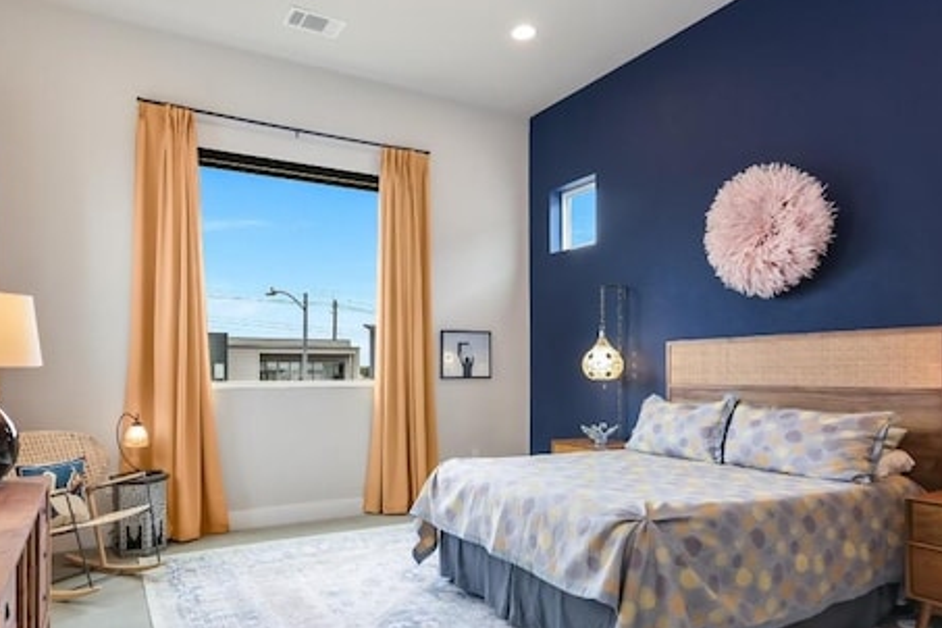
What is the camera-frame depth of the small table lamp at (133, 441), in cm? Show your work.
Edge pixels: (130, 411), (136, 471)
Physical size parallel to the image plane ≈ 38.7 cm
Apparent size = √((136 − 130)² + (471 − 411)²) = 60 px
Focal length ≈ 630 px
Distance = focal length × physical size / apparent size = 630 × 38.7 / 60 = 406.4 cm
